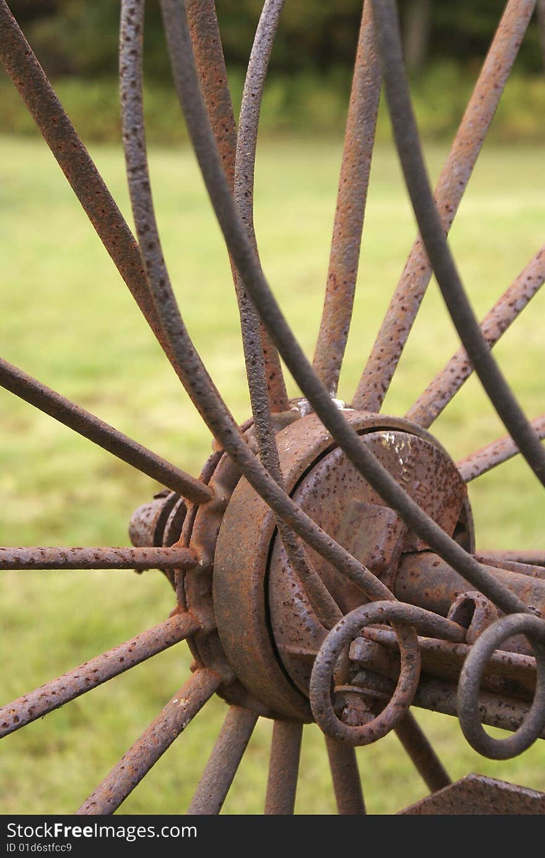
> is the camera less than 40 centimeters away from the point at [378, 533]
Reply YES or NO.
NO.
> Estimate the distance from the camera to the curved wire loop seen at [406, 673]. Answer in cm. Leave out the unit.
67.1
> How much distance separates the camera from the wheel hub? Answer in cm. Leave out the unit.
72.3
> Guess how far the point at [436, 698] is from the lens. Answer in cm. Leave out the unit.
72.3
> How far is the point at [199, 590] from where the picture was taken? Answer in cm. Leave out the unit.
76.2
